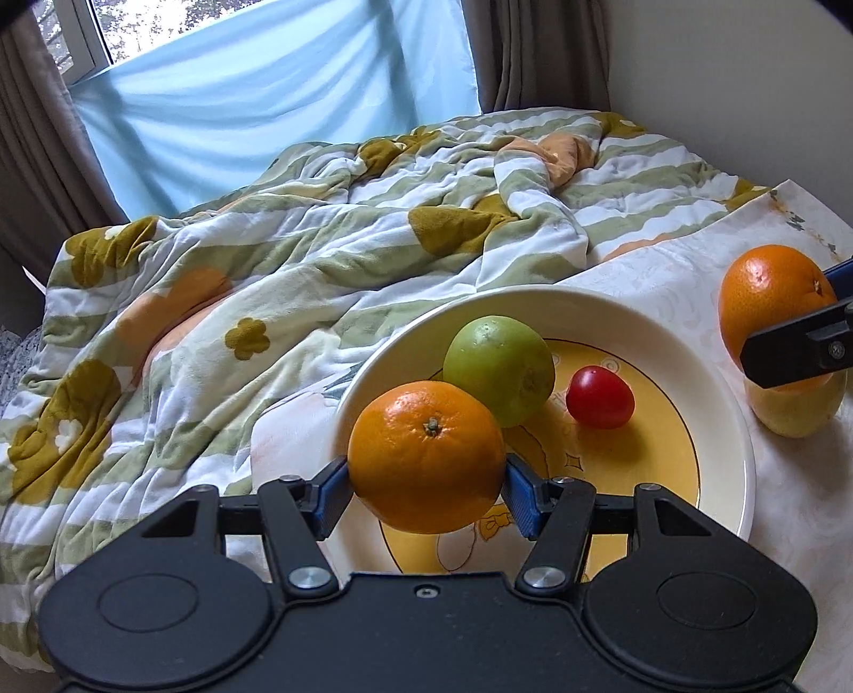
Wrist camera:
- To get the red fruit at (600, 400) out of the picture by the longest sideways route, do I slide it right or left?
1. right 2. left
- 2
- Moving straight from the camera at a steady speed, which of the red fruit at (600, 400) or the large orange at (427, 456) would be reached later?
1. the large orange 2. the red fruit
- 2
- If objects are stored in an array ordered by image column, with index 0 at the left, which gets index 0: the large orange at (427, 456) or the red fruit at (600, 400)?
1. the red fruit 2. the large orange
- 2
